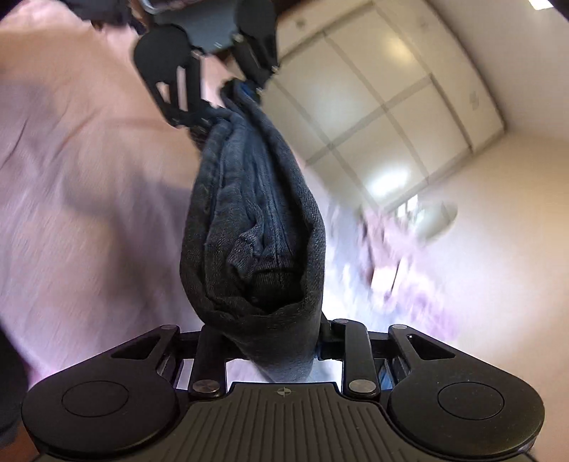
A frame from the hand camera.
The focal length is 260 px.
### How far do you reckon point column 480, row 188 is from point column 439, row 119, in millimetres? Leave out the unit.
865

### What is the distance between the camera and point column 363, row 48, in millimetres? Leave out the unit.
1888

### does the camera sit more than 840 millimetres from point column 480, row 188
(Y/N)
Y

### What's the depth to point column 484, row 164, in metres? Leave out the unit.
1.982

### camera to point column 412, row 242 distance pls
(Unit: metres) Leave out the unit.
1.124

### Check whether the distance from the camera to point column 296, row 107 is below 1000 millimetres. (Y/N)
N

